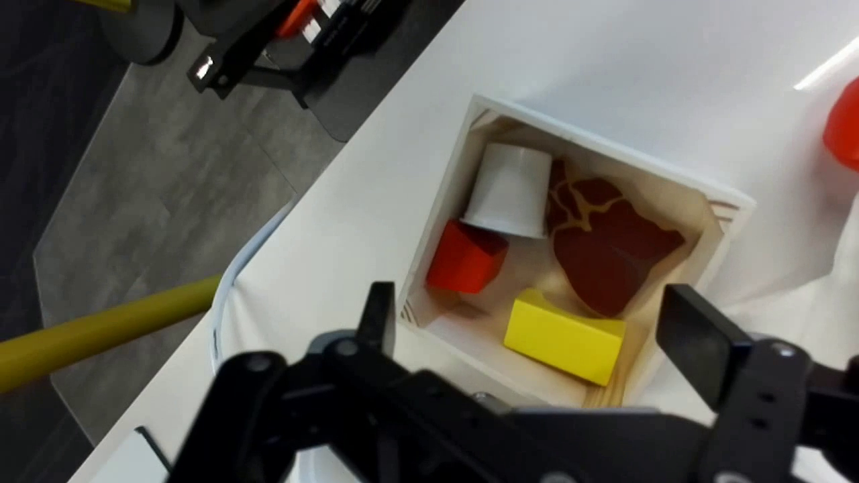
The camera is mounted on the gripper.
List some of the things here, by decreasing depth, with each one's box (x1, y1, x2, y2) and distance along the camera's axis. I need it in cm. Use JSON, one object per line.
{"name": "yellow pole", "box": [0, 276, 220, 393], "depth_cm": 64.8}
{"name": "brown toy steak", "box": [546, 160, 685, 318], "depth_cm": 27.8}
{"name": "red block", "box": [426, 220, 509, 294], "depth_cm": 27.6}
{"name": "yellow block", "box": [504, 288, 625, 386], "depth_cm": 27.1}
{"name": "white plastic cup", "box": [461, 143, 552, 238], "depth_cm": 25.8}
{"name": "white wooden box", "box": [397, 96, 755, 407], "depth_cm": 22.8}

